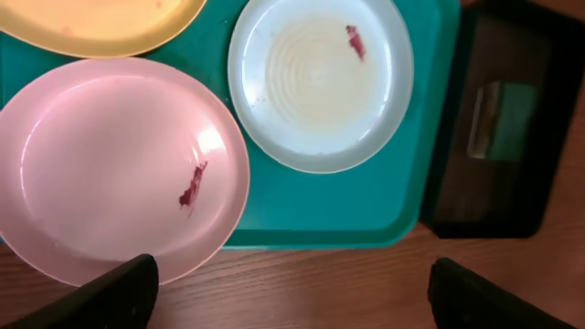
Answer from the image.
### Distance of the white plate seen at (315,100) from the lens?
29.6 centimeters.

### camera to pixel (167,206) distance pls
26.0 centimeters.

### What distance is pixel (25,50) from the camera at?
21.6 centimeters.

